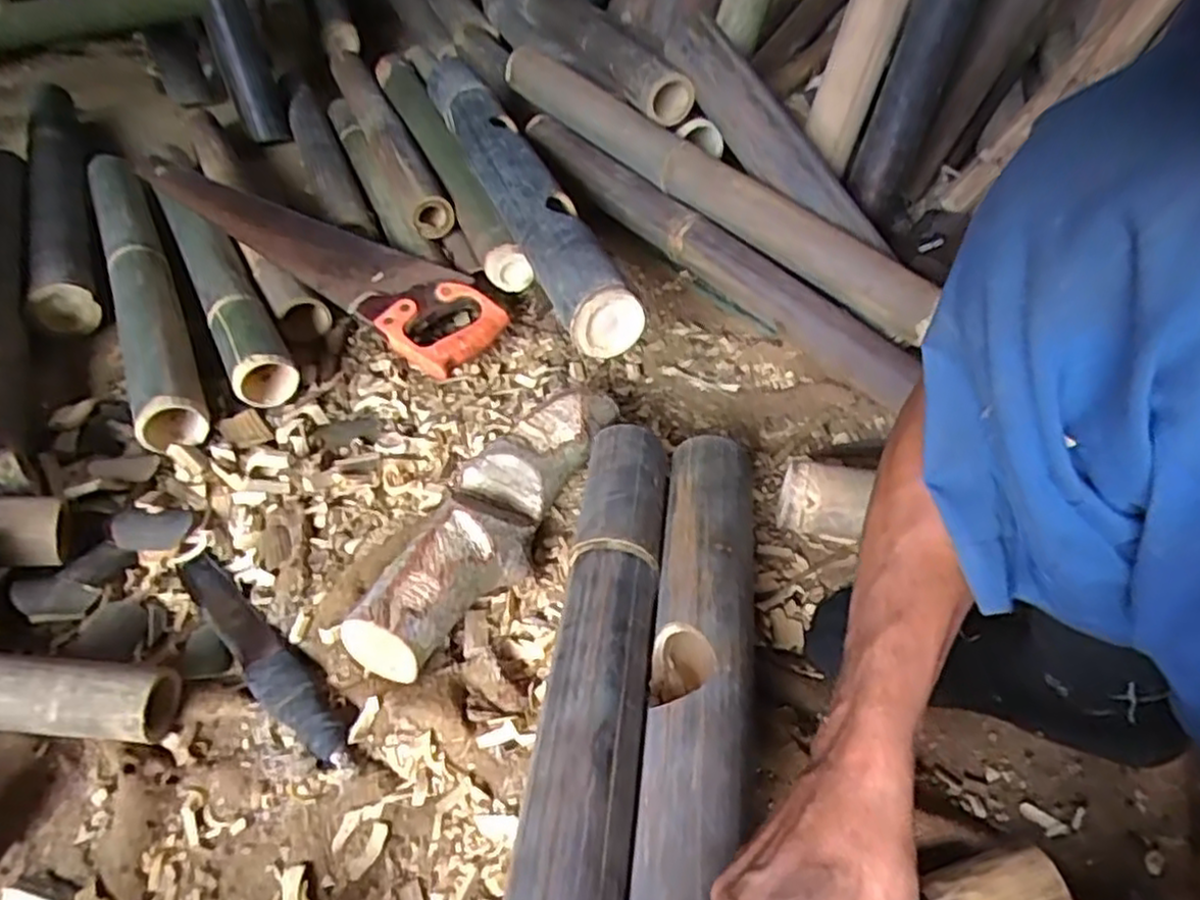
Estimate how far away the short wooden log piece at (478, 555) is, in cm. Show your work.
Opposite edges: (594, 392), (375, 675)
Physical span parallel to the image plane ≈ 31.4 cm
Apparent span = √((594 − 375)² + (675 − 392)²) = 358 px
Focal length ≈ 750 px
Depth = focal length × physical span / apparent span = 750 × 31.4 / 358 = 65.8 cm
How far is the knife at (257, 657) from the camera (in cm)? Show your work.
Opposite edges: (177, 566), (347, 751)
Physical span parallel to the image plane ≈ 19.7 cm
Apparent span = √((347 − 177)² + (751 − 566)²) = 251 px
Depth = focal length × physical span / apparent span = 750 × 19.7 / 251 = 58.9 cm
